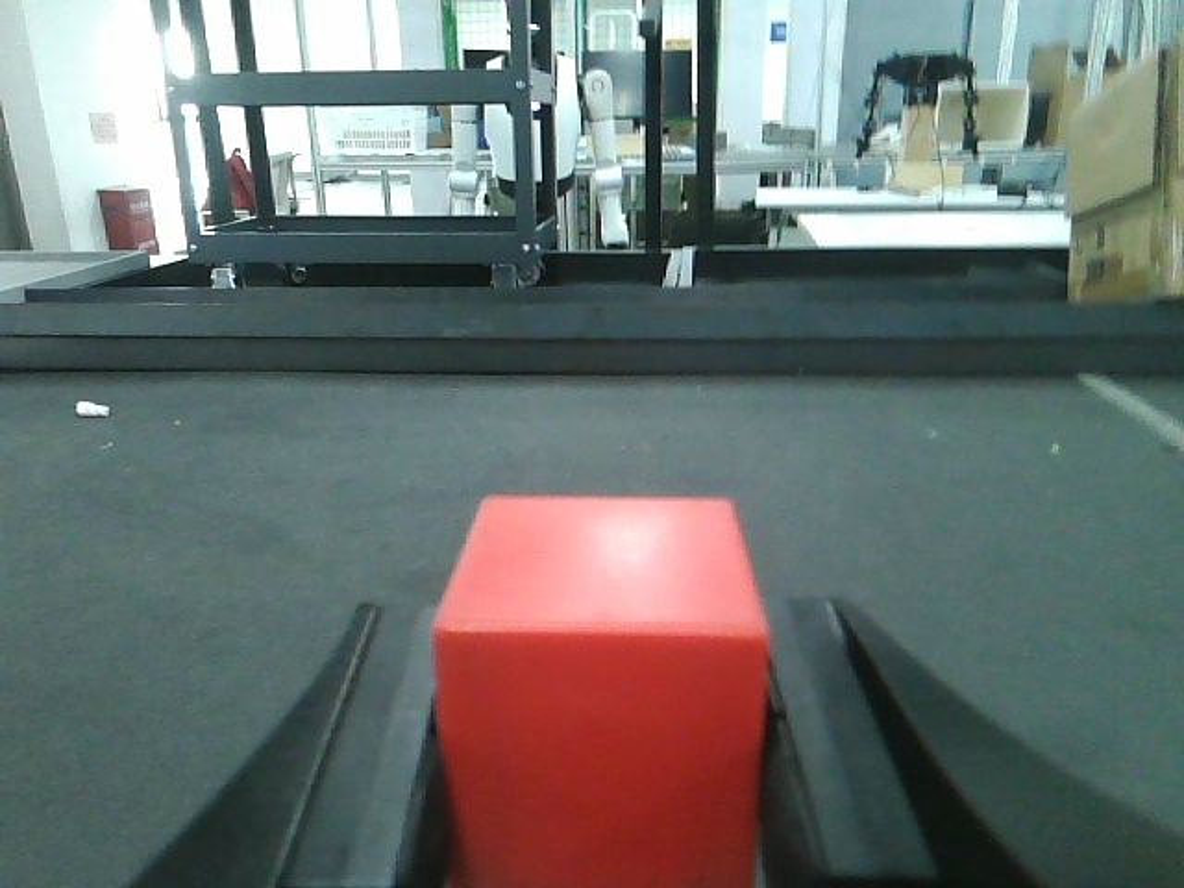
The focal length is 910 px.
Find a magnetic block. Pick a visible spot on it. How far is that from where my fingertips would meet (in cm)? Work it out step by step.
Where the fingertips would meet: at (593, 639), depth: about 12.0 cm
Magnetic block: at (602, 629), depth: about 8.7 cm
Ahead = object depth - fingertip depth = 8.7 - 12.0 = -3.3 cm
Right of the fingertips: about 0.1 cm
Down from the fingertips: about -0.9 cm
Total distance = sqrt(ahead^2 + right^2 + down^2) = sqrt((-3.3)^2 + 0.1^2 + (-0.9)^2) = 3.4 cm
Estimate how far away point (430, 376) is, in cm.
101.0
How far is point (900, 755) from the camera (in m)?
0.09
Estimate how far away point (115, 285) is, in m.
1.58
